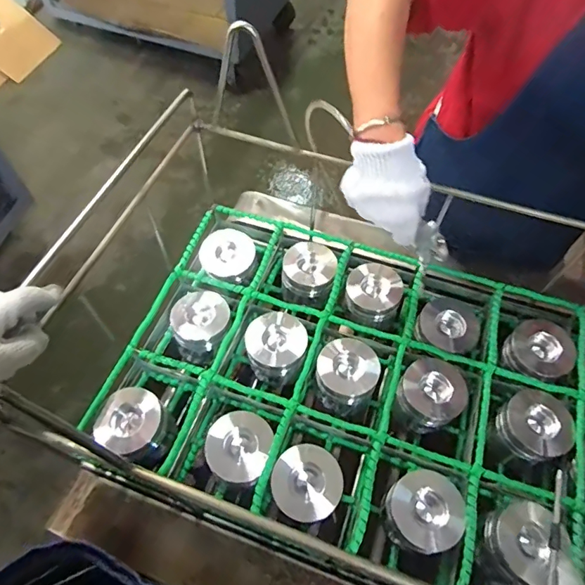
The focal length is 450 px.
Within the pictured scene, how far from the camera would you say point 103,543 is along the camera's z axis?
60.4 cm

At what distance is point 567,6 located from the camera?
20.15 inches

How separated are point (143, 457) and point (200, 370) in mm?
149

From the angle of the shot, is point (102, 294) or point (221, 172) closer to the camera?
point (102, 294)

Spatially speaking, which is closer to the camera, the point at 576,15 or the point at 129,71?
the point at 576,15

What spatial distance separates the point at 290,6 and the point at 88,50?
3.558 ft

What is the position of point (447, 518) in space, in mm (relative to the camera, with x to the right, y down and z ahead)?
(198, 289, 570)

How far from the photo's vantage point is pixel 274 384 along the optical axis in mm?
718

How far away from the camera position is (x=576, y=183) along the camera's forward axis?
0.61 m

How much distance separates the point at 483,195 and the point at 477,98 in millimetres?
138

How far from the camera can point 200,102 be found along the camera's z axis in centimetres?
231.2

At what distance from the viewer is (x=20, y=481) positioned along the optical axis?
145.9cm

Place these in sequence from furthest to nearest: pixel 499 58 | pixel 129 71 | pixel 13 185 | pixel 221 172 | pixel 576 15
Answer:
pixel 129 71
pixel 221 172
pixel 13 185
pixel 499 58
pixel 576 15

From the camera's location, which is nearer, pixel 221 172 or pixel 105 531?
pixel 105 531

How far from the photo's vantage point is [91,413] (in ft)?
2.08

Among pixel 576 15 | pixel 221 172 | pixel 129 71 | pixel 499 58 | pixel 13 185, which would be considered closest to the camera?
pixel 576 15

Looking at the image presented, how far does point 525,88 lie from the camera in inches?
22.48

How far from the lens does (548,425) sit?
0.64 meters

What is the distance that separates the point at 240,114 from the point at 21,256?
46.05 inches

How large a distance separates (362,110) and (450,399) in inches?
16.63

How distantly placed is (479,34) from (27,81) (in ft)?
7.81

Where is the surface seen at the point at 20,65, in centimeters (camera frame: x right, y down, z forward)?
(-137.4, -114.6, 225.6)

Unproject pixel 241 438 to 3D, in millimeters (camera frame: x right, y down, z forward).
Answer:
(-71, 204, 625)
